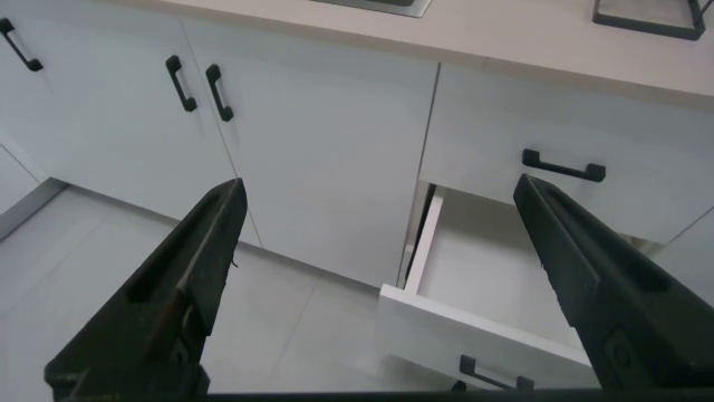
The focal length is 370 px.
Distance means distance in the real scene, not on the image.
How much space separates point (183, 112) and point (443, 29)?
0.472 meters

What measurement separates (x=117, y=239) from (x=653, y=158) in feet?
4.172

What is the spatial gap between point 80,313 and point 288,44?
3.135 ft

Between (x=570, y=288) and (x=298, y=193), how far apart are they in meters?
0.643

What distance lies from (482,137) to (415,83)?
0.116 m

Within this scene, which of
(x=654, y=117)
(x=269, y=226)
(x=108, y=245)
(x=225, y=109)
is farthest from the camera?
(x=108, y=245)

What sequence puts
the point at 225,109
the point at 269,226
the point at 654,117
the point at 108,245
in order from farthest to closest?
the point at 108,245
the point at 269,226
the point at 225,109
the point at 654,117

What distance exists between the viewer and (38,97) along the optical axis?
2.594 feet

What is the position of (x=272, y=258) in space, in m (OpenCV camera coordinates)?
(-0.237, 0.155, 1.064)

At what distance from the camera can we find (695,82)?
0.364 m

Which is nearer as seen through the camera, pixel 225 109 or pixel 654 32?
pixel 654 32

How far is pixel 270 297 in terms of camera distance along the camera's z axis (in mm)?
998

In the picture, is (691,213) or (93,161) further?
(93,161)

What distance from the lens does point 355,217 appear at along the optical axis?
70.8 cm

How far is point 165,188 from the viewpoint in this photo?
0.889 meters

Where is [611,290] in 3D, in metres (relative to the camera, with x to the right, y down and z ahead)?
(0.058, 0.019, 0.081)

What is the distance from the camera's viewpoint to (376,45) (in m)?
0.417

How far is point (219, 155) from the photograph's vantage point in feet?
2.331

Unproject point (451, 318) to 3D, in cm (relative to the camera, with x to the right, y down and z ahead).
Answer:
(12.3, 14.4, 46.2)

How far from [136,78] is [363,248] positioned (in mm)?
526

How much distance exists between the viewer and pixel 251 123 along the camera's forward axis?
0.612 metres

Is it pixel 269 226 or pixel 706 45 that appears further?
pixel 269 226

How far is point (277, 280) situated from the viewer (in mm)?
1026
